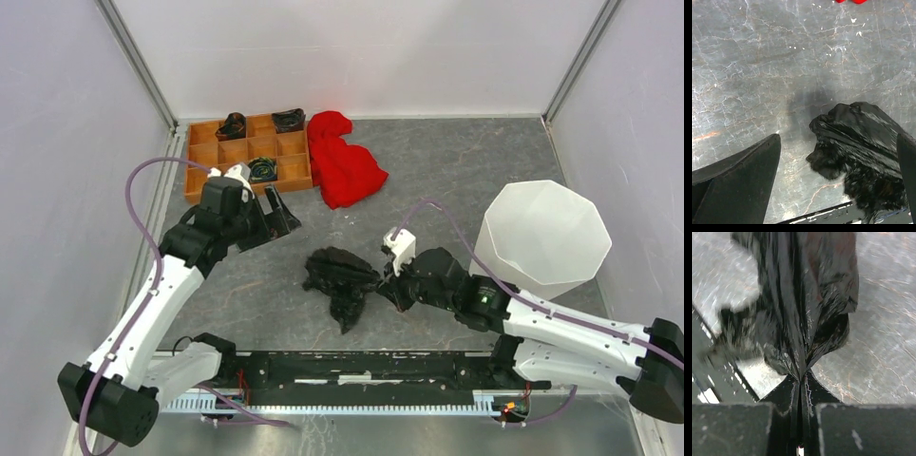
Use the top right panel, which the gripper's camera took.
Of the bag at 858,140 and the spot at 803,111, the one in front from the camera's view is the bag at 858,140.
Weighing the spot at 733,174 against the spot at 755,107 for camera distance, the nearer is the spot at 733,174.
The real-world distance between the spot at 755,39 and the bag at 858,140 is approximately 7.8 inches.
